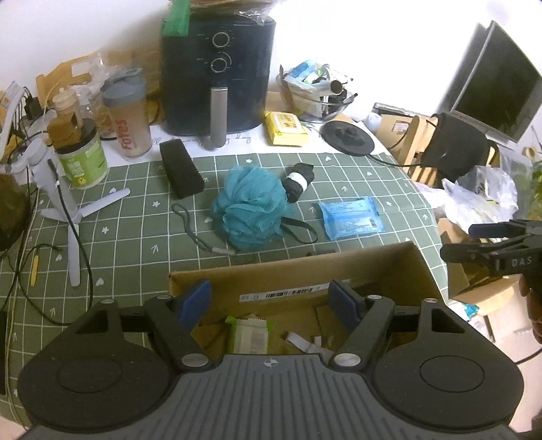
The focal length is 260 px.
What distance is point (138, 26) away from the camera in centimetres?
56.6

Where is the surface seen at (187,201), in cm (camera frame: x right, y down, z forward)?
(-15.4, -3.4, 46.1)

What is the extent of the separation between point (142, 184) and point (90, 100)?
0.917 ft

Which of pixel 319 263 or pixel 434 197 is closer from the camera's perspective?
pixel 319 263

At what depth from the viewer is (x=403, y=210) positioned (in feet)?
1.781

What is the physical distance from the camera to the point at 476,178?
603mm

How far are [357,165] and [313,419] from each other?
24.98 inches

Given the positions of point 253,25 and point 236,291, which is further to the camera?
point 253,25

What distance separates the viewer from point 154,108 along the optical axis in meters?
0.633

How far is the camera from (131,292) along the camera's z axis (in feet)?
1.119

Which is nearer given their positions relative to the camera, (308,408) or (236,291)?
(308,408)

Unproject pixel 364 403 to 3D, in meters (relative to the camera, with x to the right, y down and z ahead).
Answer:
(0.020, 0.039, 0.042)

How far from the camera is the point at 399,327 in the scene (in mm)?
84

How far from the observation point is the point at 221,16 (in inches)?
14.12

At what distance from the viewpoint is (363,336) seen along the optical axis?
0.229 feet

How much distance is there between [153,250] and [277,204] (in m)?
0.215

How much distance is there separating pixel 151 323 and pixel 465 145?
0.892 metres

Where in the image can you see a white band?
(299, 178)
